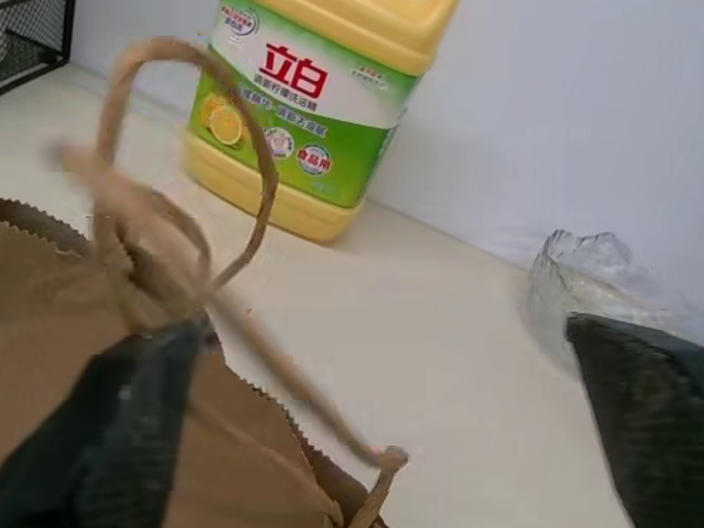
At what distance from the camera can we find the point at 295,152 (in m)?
0.40

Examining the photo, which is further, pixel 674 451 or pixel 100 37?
pixel 100 37

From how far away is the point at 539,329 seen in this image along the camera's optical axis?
1.537ft

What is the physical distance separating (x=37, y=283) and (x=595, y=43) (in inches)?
18.29

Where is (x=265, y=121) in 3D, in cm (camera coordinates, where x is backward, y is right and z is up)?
(-39.6, -6.1, 10.0)

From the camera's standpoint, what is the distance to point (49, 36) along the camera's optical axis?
484mm

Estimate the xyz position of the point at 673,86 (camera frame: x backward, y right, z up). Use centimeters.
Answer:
(-47.7, 26.5, 14.7)

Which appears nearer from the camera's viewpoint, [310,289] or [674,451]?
[674,451]

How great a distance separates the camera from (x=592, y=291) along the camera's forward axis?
1.688 ft

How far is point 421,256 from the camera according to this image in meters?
0.51

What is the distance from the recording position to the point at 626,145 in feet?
1.65

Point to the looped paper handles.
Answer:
(185, 215)

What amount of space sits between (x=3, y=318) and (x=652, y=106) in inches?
19.96

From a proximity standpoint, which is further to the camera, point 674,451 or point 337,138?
point 337,138

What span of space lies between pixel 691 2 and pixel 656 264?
23.2 centimetres

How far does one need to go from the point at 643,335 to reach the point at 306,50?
0.33 meters

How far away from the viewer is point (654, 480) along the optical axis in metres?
0.07

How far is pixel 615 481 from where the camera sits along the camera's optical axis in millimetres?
86
